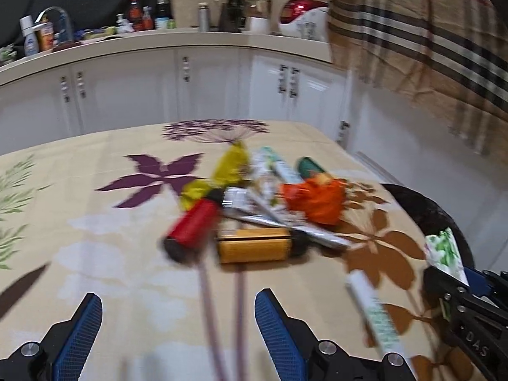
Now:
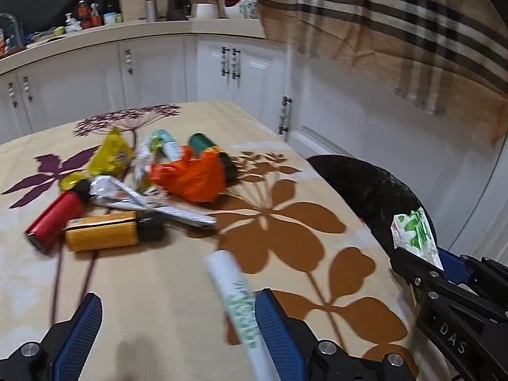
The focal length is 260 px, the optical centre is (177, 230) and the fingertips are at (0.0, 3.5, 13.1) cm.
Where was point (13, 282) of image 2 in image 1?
[146, 291]
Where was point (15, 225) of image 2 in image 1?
[128, 227]
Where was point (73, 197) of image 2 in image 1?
[212, 206]
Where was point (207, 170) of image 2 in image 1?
[336, 197]
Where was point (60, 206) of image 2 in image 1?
[200, 214]
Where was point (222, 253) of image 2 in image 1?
[359, 272]
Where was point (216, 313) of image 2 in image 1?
[356, 322]
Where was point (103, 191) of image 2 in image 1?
[236, 203]
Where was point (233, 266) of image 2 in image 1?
[368, 284]
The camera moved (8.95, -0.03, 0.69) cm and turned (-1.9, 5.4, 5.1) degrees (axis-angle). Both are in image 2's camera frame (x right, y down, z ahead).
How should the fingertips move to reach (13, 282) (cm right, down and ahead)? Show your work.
Match in image 1: (146, 291)
Lens distortion: too large to triangulate
Depth ≈ 16.3 cm
Right of the camera ≈ -12.3 cm
Down from the camera ≈ 3.9 cm
From the fingertips = (right, down, depth) − fingertips = (-12.3, 3.9, 16.3) − (0.0, 3.5, 13.1) = (-12.3, 0.4, 3.2) cm
Would the fingertips close on that exact spot? no
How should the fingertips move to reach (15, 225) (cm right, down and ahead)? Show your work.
Match in image 1: (128, 227)
Lens distortion: too large to triangulate
Depth ≈ 20.8 cm
Right of the camera ≈ -15.2 cm
Down from the camera ≈ -0.5 cm
From the fingertips = (right, down, depth) − fingertips = (-15.2, -0.5, 20.8) − (0.0, 3.5, 13.1) = (-15.2, -4.0, 7.7) cm
Would the fingertips close on that exact spot? no
